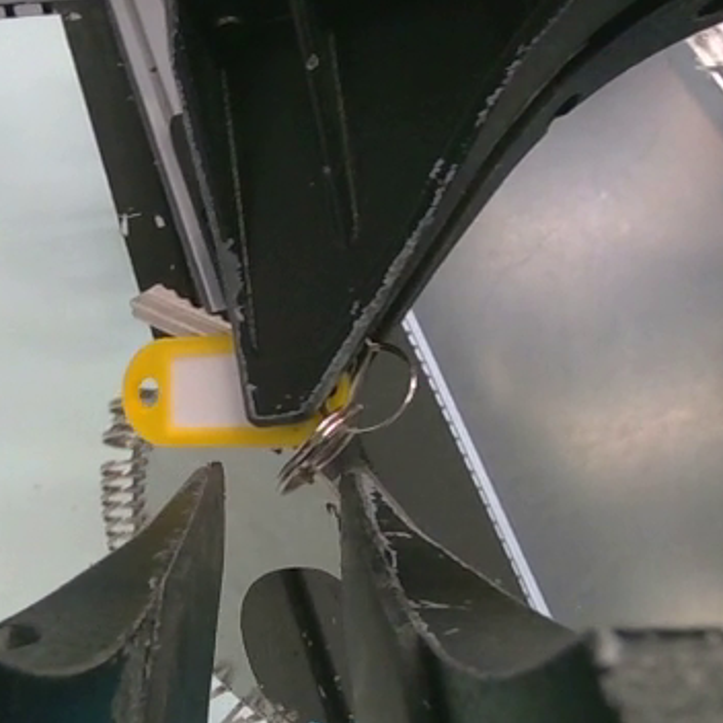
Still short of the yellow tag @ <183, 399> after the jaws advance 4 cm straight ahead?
No.
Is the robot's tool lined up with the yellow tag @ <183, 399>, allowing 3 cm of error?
Yes.
